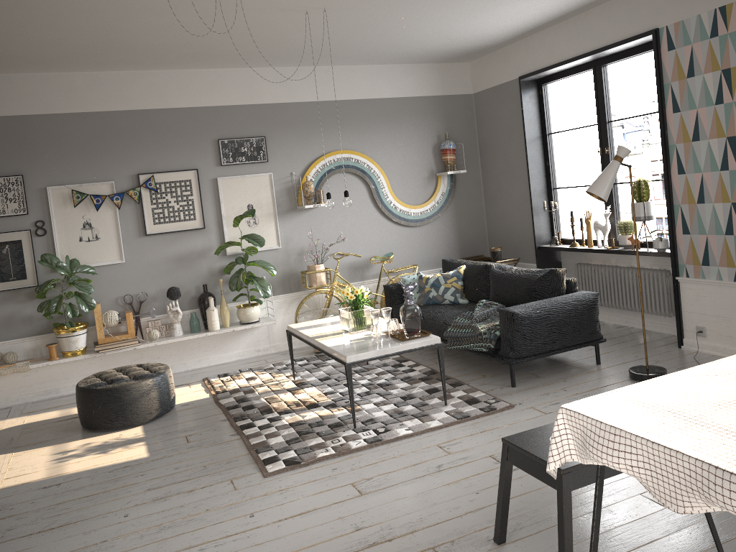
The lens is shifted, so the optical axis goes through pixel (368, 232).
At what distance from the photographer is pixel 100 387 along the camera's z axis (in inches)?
188

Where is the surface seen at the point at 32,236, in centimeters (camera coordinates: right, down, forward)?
(-309, 3, 586)

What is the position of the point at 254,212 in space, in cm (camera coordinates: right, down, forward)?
(-111, -20, 625)

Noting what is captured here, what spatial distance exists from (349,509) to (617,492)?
1.30 m

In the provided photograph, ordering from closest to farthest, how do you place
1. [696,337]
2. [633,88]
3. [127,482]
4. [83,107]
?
[127,482], [696,337], [83,107], [633,88]

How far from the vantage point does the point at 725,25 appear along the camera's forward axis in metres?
4.61

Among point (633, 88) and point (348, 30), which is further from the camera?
point (633, 88)

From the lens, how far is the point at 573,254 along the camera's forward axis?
22.3 feet

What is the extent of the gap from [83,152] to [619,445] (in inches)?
219

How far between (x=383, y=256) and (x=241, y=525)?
4.11 metres

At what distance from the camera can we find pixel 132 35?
501 cm

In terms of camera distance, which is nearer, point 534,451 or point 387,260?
point 534,451

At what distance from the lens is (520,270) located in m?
5.55

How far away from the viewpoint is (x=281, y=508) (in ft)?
10.7

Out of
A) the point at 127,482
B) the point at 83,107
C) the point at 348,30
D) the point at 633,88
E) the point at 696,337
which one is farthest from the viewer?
the point at 633,88

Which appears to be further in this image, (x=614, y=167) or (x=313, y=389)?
(x=313, y=389)

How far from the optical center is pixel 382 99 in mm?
7221

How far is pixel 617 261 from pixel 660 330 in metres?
0.79

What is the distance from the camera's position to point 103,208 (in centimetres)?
607

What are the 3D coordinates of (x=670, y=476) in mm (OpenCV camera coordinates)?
(814, 658, 1713)

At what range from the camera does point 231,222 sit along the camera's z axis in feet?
21.5

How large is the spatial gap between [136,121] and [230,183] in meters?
1.07

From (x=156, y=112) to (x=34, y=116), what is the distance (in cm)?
108
